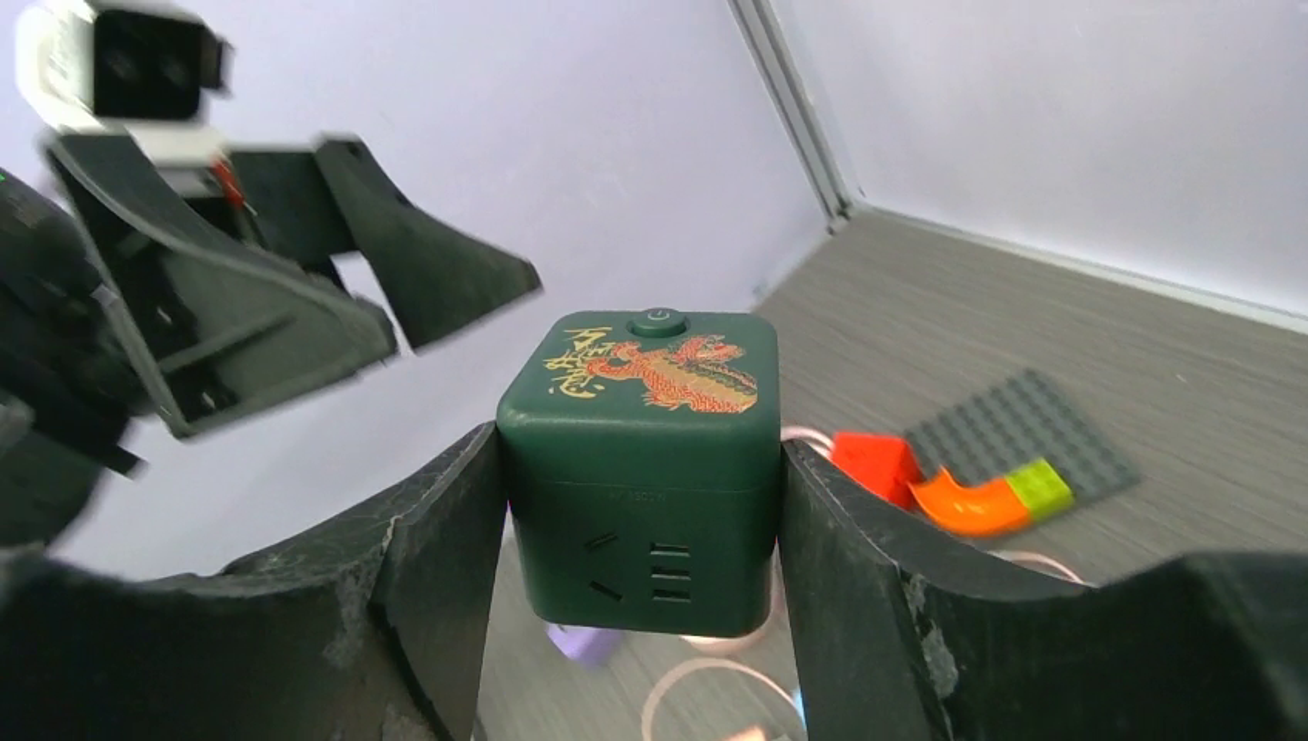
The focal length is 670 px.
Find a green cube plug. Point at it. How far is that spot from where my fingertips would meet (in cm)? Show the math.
Where the fingertips would meet: at (643, 448), depth ≈ 14.9 cm
Green cube plug: at (637, 420), depth ≈ 12.1 cm
Ahead = object depth − fingertip depth = 12.1 − 14.9 = -2.8 cm
Right of the fingertips ≈ -0.1 cm
Down from the fingertips ≈ -0.8 cm
Distance = √(ahead² + right² + down²) = √((-2.8)² + (-0.1)² + (-0.8)²) = 2.9 cm
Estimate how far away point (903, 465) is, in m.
0.528
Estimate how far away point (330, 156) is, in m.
0.286
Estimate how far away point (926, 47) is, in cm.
60.5
